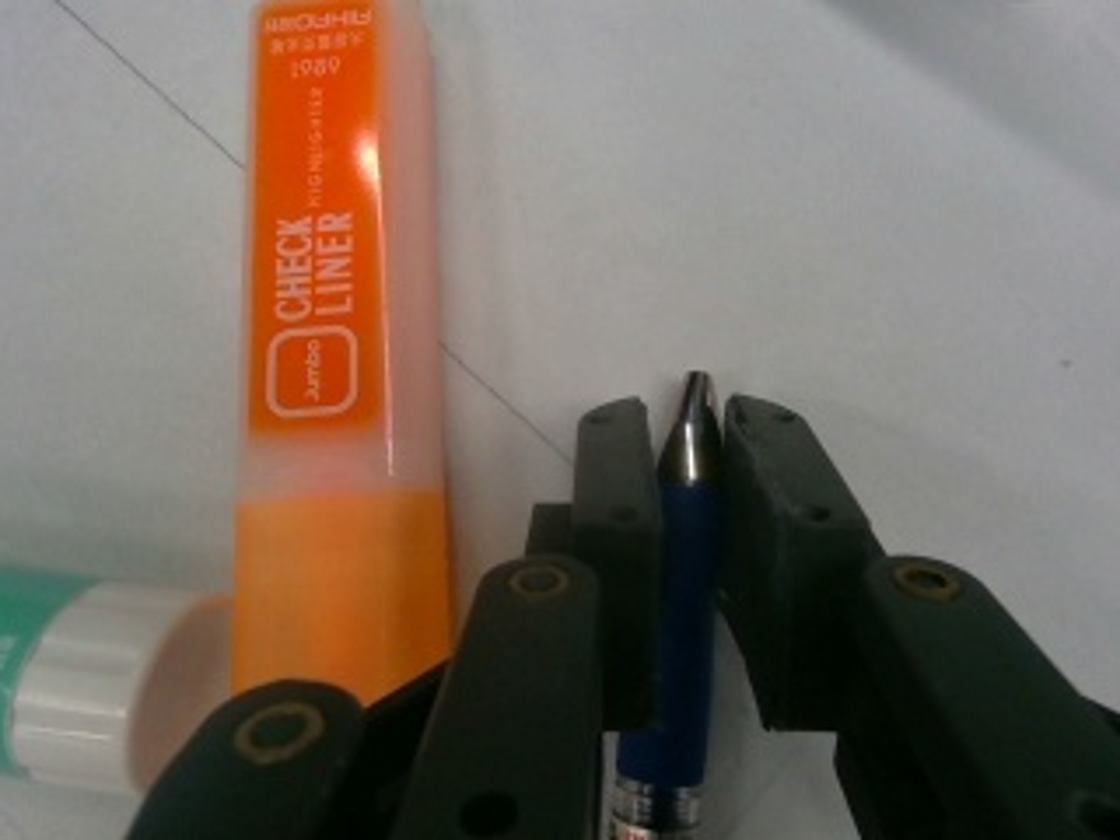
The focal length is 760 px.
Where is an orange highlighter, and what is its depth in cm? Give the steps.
Pixel: (344, 596)
Endpoints: (246, 351), (439, 351)
Apparent size = 439 − 246 = 193 px
Actual size ≈ 2.5 cm
Depth = focal length × actual size ÷ apparent size = 760 × 2.5 ÷ 193 = 9.8 cm
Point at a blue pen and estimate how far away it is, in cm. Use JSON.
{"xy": [663, 750], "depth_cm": 8.3}
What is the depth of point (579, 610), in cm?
6.5
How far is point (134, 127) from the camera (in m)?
0.124
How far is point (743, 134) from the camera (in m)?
0.120
